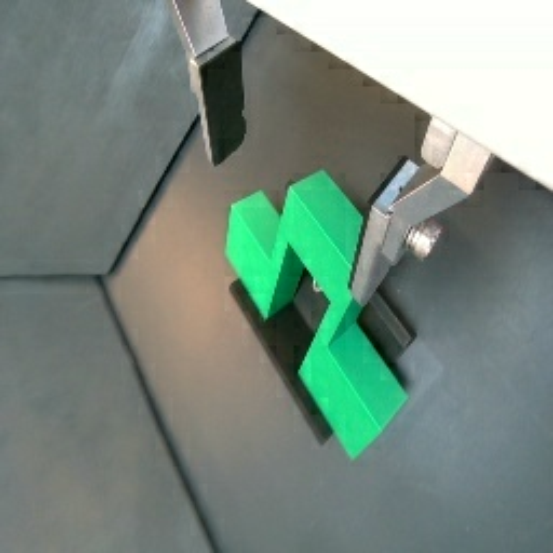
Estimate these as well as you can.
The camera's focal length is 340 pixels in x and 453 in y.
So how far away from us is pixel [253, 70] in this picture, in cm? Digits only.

33.4

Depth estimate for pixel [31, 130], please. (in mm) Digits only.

344

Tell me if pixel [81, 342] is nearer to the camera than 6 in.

Nope.

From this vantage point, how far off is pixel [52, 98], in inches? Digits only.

13.3

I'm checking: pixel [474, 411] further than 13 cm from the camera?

Yep.

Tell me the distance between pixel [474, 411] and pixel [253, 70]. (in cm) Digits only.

29.2

